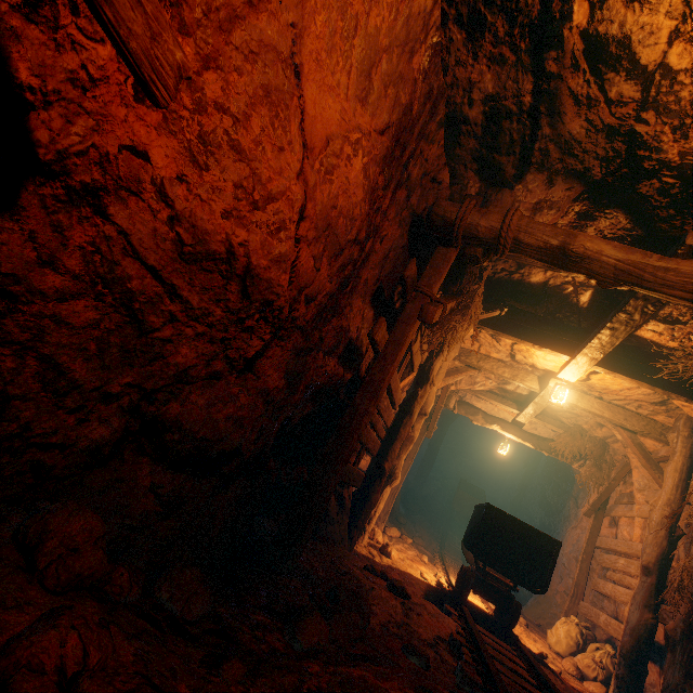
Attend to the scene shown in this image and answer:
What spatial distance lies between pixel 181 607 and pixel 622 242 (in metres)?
5.08

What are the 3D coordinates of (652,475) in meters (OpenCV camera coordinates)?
(5.66, 2.40, 6.41)

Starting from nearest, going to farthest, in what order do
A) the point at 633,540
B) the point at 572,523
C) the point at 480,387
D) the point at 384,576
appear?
the point at 384,576 → the point at 633,540 → the point at 480,387 → the point at 572,523

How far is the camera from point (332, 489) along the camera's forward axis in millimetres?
3260

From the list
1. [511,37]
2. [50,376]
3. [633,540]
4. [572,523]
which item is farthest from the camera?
[572,523]

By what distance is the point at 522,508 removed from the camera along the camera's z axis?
1555cm

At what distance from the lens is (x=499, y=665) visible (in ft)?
10.7

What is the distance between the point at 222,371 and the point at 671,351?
577 centimetres

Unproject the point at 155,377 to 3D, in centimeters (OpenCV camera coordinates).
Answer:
(-110, 18, 200)

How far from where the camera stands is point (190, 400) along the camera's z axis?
2.23m

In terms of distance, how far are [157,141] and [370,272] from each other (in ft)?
8.23

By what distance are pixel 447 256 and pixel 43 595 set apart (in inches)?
156

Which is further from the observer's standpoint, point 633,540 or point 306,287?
point 633,540

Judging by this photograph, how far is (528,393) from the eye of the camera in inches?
325

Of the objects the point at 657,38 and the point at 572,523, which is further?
the point at 572,523

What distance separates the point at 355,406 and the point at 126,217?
2468mm

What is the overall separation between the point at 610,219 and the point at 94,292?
15.1 feet

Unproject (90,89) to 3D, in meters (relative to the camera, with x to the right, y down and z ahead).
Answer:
(-0.86, -0.86, 1.16)

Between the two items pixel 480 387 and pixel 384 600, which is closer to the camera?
pixel 384 600

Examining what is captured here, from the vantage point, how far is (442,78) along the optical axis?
331 cm

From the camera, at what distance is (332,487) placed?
325 centimetres

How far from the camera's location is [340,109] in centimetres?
240

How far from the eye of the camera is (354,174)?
8.70 feet
